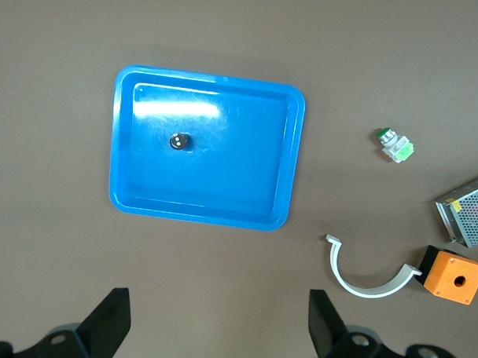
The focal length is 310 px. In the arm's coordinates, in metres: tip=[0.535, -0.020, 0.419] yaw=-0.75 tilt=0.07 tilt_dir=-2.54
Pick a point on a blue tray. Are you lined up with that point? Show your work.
Blue tray: at (231, 178)
Spot straight below the gripper: (236, 190)
Error right in the image ≈ -0.008 m
Error up in the image ≈ 0.024 m
Image right, in the arm's axes = (cos(yaw), sin(yaw)) = (cos(-0.75), sin(-0.75)) = (0.732, -0.682)
Image up, in the arm's axes = (-sin(yaw), cos(yaw)) = (0.682, 0.732)
Move = error right · image right + error up · image up = -0.008 · (0.732, -0.682) + 0.024 · (0.682, 0.732) = (0.011, 0.023) m
New position = tip + move = (0.535, -0.020) + (0.011, 0.023) = (0.546, 0.003) m
Length of the move = √(0.011² + 0.023²) = 0.025 m
Lined up (within 0.02 m)? 0.025 ≥ 0.02, so no
